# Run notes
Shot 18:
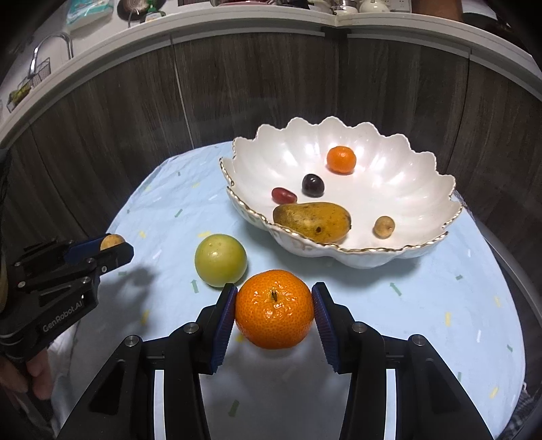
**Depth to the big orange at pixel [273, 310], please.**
Depth: 98 mm.

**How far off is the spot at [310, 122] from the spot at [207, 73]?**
I'd say 328 mm.

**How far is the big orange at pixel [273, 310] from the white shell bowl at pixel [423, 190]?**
Around 250 mm, point to point.

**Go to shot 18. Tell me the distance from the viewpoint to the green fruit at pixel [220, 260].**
Close to 162 mm.

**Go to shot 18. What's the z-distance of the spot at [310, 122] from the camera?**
The spot at [310, 122] sits about 548 mm away.

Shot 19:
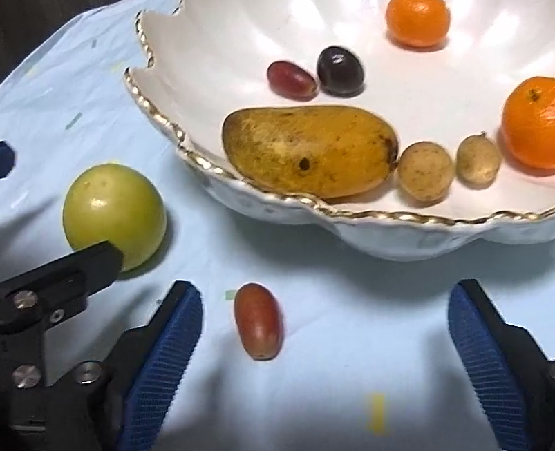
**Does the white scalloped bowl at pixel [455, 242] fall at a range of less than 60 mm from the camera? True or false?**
false

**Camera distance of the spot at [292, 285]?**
174 mm or so.

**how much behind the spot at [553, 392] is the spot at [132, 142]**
Depth difference is 177 mm.

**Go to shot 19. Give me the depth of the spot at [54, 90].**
About 290 mm from the camera.

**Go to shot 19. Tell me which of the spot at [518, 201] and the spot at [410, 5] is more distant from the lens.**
The spot at [410, 5] lies farther out.

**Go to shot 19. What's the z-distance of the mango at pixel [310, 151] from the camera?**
It's 157 mm away.

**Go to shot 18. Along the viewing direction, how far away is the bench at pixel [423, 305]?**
Close to 150 mm.

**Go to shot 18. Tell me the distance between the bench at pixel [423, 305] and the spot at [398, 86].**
Around 463 mm, point to point.

